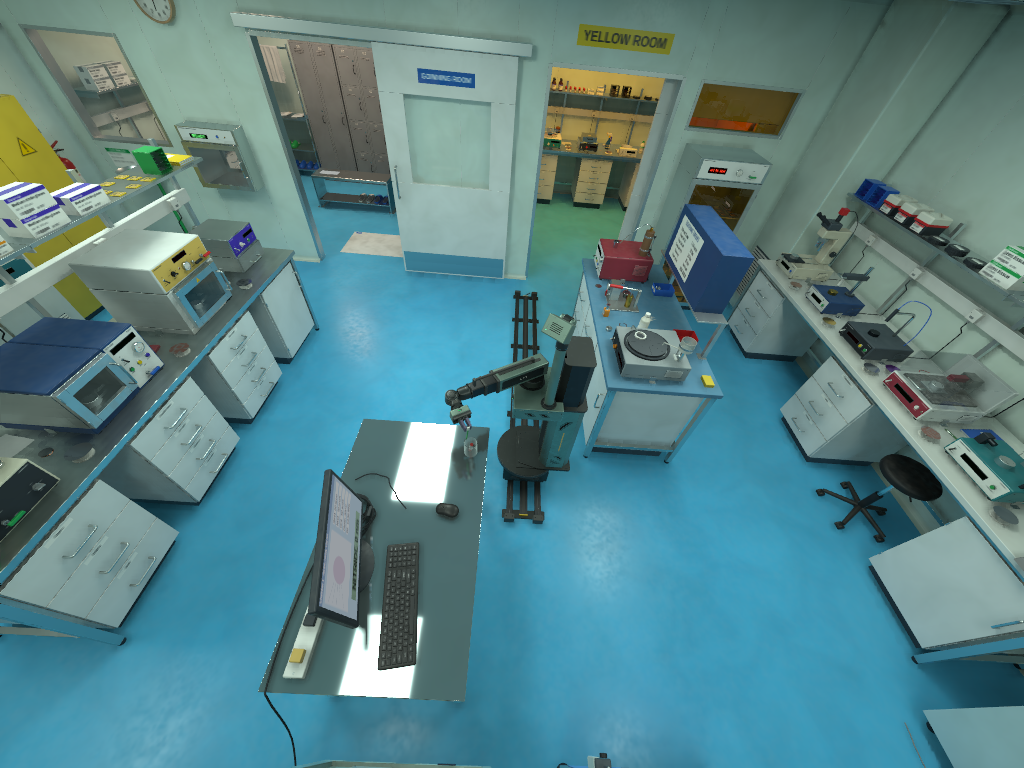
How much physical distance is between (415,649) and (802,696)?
2174mm

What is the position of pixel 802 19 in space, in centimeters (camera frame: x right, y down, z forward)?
(234.1, -293.7, 297.3)

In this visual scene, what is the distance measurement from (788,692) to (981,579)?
1.136 m

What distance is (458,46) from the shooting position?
10.089ft

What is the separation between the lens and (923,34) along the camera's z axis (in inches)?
103.86

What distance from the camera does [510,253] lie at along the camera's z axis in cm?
451.1

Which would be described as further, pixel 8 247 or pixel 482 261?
pixel 482 261

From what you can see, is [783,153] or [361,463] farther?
[783,153]

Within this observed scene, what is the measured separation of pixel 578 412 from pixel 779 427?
93.41 inches

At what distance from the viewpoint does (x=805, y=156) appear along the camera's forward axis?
11.920 feet

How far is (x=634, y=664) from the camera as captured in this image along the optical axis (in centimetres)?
205.8

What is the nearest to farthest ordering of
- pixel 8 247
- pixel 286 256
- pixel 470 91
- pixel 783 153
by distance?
pixel 8 247, pixel 286 256, pixel 470 91, pixel 783 153

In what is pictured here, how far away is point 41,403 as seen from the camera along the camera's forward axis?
165.1 cm

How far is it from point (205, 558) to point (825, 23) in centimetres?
599.1

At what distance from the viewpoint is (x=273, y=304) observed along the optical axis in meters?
2.992

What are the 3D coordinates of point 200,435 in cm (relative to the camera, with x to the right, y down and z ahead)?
(-198.6, 32.8, 235.2)

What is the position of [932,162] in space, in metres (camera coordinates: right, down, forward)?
(3.278, -1.727, 2.876)

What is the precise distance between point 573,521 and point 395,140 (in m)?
3.821

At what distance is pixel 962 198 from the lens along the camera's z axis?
2.666 meters

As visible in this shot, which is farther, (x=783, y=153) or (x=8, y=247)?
(x=783, y=153)

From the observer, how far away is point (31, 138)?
9.995ft

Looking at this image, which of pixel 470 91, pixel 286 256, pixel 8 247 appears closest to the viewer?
pixel 8 247

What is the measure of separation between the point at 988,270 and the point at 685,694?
3118 millimetres
